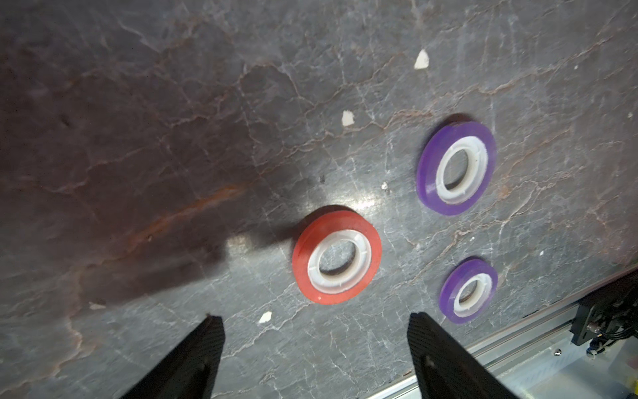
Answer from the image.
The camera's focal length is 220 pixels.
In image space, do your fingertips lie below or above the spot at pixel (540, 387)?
above

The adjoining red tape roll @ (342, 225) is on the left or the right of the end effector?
right

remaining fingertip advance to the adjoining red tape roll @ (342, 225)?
42 mm

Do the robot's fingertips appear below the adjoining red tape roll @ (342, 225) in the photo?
yes

